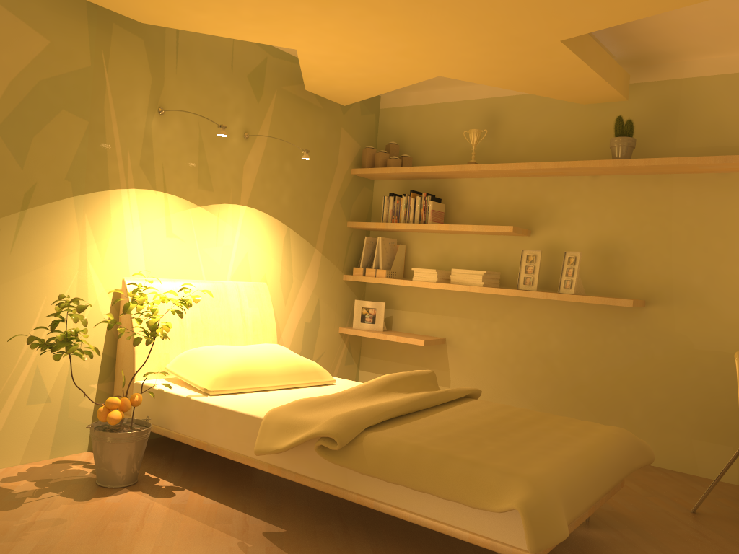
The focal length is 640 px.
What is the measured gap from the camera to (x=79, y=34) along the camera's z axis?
3.05 metres

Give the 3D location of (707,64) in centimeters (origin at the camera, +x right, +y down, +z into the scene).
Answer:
(196, -123, 370)

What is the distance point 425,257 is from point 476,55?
5.93ft

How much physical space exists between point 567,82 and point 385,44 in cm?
109

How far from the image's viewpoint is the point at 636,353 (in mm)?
3870

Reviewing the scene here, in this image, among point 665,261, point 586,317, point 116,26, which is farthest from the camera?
point 586,317

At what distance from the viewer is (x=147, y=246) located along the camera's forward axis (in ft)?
11.3

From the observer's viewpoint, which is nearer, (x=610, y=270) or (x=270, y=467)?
(x=270, y=467)

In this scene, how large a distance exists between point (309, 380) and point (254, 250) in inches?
42.2

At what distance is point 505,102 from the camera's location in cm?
443

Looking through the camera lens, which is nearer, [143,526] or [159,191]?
[143,526]

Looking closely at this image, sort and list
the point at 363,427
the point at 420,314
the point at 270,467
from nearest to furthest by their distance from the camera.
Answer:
the point at 363,427 < the point at 270,467 < the point at 420,314

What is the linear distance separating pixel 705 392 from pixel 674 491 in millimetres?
645

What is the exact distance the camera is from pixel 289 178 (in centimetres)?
428

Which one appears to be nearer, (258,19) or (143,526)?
(143,526)

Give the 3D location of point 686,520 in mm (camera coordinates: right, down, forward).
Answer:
(1451, 1114, 2928)

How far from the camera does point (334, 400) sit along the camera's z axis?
2.81 metres

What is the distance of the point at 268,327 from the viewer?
398 cm

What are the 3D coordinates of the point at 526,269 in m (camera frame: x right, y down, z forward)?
(1.01, -0.05, 4.13)

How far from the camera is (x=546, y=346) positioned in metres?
4.20

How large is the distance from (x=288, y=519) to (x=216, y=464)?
743mm

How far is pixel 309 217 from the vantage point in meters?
4.48

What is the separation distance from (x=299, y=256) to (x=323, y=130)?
3.00ft
